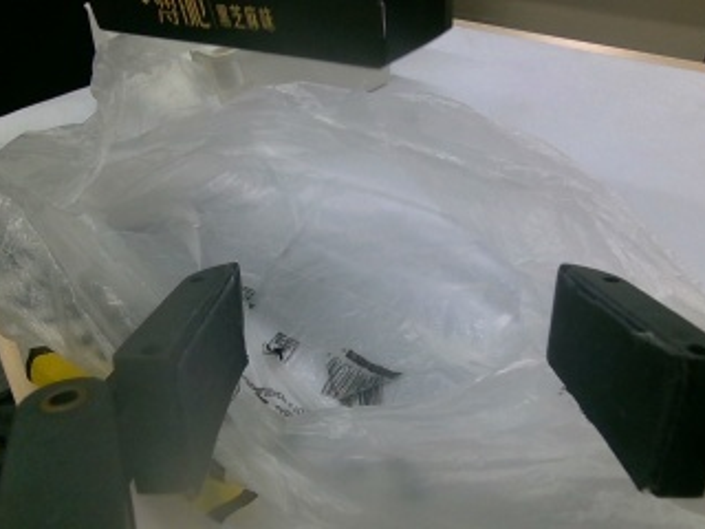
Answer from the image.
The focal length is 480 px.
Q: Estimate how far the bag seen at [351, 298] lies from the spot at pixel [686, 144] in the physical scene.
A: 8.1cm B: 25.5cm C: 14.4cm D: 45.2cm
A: B
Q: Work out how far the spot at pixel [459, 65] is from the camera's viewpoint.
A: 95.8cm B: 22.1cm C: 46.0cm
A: C
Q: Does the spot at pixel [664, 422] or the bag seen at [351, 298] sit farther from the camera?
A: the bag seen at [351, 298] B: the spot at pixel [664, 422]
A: A
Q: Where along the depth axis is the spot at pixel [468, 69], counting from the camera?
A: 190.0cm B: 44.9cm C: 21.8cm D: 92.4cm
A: B
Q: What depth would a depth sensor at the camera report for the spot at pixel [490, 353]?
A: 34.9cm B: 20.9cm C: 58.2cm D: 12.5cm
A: B
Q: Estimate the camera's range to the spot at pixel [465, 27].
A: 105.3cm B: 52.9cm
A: B
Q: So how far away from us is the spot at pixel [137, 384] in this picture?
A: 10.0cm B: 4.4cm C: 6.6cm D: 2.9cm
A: C
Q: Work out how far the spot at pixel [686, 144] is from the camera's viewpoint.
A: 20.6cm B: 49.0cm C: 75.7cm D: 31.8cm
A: D
